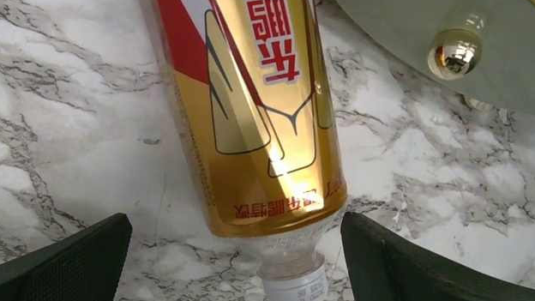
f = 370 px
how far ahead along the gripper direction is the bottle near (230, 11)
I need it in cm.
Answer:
4 centimetres or so.
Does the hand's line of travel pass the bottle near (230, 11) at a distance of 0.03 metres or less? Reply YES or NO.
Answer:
NO
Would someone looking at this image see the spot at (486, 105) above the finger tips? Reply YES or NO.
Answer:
YES.
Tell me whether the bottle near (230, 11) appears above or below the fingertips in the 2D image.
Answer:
In the 2D image, the bottle near (230, 11) is above the fingertips.
